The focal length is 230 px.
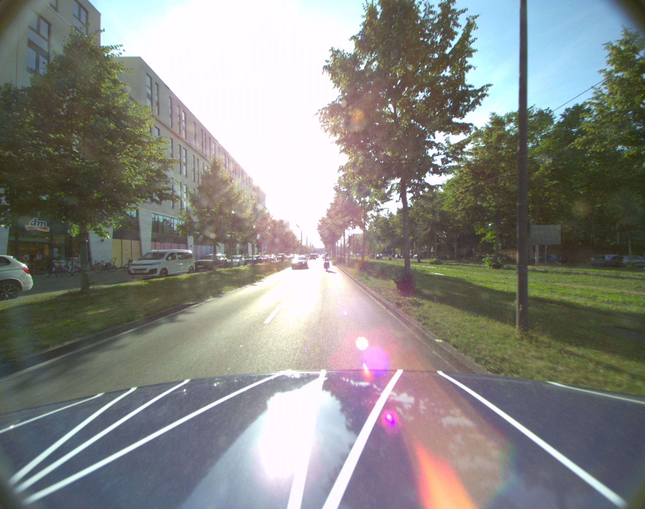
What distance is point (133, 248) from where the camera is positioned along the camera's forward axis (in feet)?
85.7

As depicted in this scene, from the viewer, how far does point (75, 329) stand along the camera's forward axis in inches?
203

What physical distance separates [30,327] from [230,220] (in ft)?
44.7

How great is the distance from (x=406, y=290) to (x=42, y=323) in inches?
402

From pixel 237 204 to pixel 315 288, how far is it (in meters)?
10.6

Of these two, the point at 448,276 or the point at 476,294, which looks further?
the point at 448,276

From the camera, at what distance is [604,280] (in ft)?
36.6

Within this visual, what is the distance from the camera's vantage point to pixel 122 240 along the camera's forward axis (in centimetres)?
2478

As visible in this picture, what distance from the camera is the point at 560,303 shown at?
677 centimetres

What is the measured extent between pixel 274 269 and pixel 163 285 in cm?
1211

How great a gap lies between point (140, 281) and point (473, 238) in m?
76.0

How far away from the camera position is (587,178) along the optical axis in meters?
24.0

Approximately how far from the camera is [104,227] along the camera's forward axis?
971 cm

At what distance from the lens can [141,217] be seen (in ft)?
89.3

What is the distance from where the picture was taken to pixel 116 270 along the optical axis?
65.7 feet

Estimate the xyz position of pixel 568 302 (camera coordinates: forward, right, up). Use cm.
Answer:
(692, 747, -138)

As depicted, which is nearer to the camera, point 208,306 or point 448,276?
point 208,306

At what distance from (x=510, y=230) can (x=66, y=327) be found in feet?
183

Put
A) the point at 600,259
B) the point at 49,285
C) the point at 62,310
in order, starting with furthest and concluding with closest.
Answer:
the point at 600,259 > the point at 49,285 > the point at 62,310

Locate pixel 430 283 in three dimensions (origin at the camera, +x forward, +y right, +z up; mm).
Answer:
(11394, 5387, -1360)

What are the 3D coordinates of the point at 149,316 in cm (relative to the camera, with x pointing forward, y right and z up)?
(605, -467, -160)

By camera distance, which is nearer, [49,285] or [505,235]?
[49,285]

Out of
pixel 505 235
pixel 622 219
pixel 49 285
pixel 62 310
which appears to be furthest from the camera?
pixel 505 235
